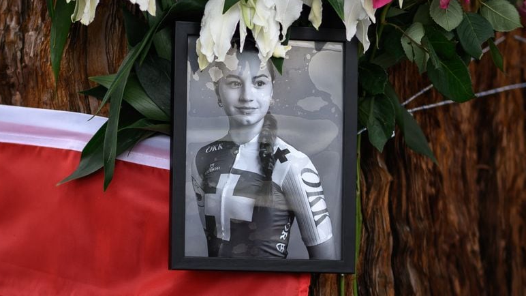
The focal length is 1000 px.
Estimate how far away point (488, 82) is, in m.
1.272
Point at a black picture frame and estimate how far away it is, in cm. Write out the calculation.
Pixel: (334, 149)
Endpoints: (234, 269), (307, 28)
Apparent size = √((307 - 234)² + (269 - 28)²) = 252 px
Physical size ≈ 24.7 cm
Distance from the camera = focal length · physical size / apparent size = 1000 · 24.7 / 252 = 98.0 cm
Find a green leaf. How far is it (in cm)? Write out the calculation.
Pixel: (112, 129)
Endpoints: (105, 189), (119, 80)
Apparent size = √((119 - 105)² + (189 - 80)²) = 110 px
Physical size ≈ 10.6 cm
Distance from the camera = focal length · physical size / apparent size = 1000 · 10.6 / 110 = 96.4 cm
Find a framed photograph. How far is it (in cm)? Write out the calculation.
Pixel: (264, 155)
Endpoints: (255, 271), (289, 30)
Apparent size = √((289 - 255)² + (271 - 30)²) = 243 px
Physical size ≈ 23.8 cm
Distance from the camera = focal length · physical size / apparent size = 1000 · 23.8 / 243 = 97.9 cm
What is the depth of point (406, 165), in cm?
117.0
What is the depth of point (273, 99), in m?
0.985
